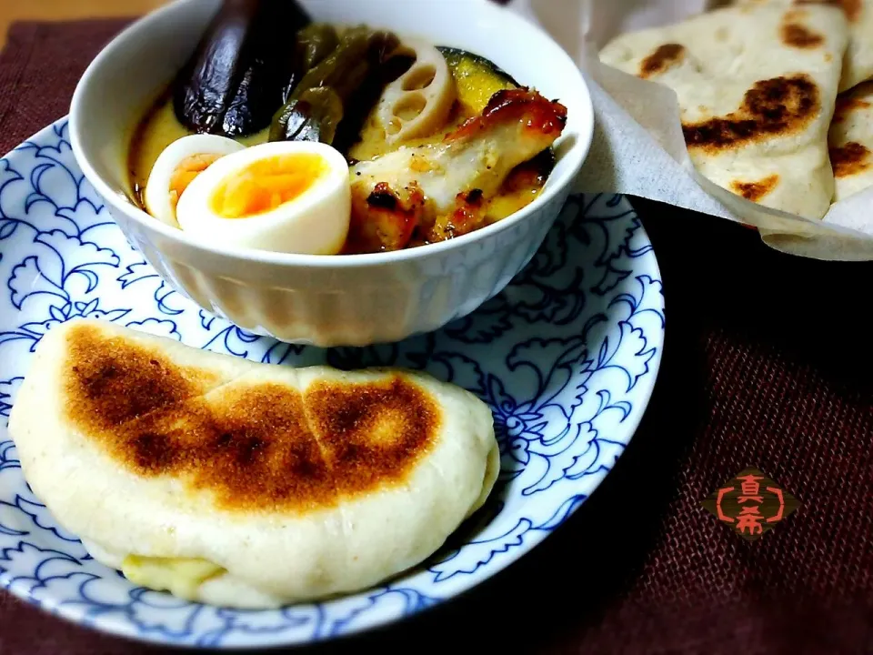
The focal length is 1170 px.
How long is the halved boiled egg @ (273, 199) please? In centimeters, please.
5.3 cm
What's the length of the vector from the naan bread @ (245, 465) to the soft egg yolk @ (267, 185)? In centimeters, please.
9.1 cm
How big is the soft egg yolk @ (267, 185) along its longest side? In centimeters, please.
3.8 cm
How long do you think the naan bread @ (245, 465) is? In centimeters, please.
13.6 cm
